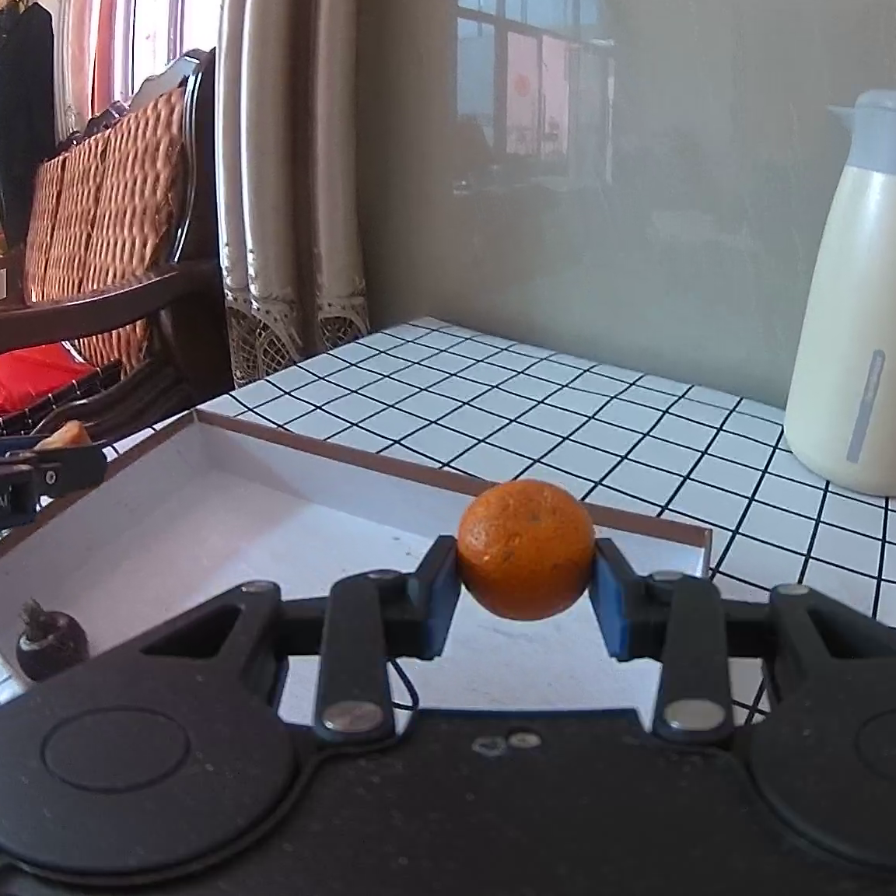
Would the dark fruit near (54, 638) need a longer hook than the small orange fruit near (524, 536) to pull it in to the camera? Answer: Yes
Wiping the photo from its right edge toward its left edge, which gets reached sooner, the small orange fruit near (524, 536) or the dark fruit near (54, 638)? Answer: The small orange fruit
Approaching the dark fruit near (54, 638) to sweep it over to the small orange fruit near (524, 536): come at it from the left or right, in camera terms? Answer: Left
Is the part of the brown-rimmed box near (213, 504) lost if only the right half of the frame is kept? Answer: Yes
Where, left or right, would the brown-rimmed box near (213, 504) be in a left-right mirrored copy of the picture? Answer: Right
